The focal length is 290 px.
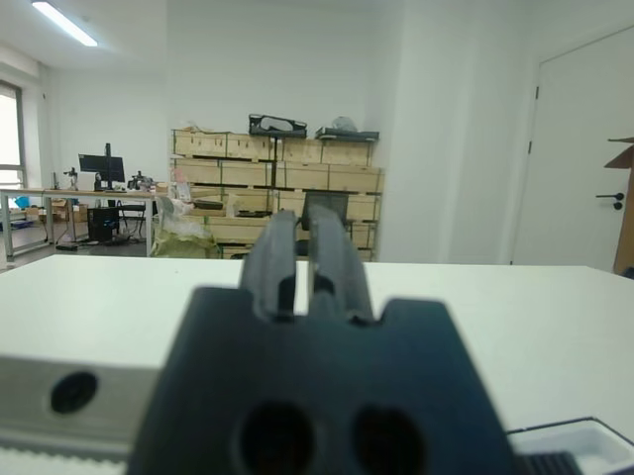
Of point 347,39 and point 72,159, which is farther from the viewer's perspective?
point 72,159

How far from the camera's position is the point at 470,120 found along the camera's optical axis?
2.46m

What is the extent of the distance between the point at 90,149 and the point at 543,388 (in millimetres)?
5359

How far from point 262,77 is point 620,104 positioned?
2.73 metres

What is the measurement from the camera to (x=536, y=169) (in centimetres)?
231.0

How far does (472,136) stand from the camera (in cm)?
247.4

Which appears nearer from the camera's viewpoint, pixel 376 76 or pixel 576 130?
pixel 576 130

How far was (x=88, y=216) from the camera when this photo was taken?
393.5 centimetres

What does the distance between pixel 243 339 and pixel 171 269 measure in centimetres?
60.1

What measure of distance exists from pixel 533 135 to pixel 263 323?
3.09m

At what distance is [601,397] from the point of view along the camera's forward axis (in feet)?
0.86

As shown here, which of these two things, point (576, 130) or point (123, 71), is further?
point (123, 71)

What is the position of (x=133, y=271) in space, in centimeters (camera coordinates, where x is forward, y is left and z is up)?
(57.0, 32.5, -6.4)

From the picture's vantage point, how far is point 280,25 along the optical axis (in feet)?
9.28

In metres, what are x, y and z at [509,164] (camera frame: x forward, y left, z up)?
(2.478, -1.787, 0.633)

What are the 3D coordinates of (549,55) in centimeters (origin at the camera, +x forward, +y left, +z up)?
(215.7, -189.7, 139.4)

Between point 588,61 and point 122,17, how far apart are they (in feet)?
14.17

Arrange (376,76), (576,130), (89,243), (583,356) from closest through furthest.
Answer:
1. (583,356)
2. (576,130)
3. (376,76)
4. (89,243)

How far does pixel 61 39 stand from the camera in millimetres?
3567

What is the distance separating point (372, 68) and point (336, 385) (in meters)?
3.39

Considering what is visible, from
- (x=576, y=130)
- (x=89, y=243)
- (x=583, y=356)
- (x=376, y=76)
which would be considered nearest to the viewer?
(x=583, y=356)

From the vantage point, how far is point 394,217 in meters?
2.63

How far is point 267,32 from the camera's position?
2.83 metres
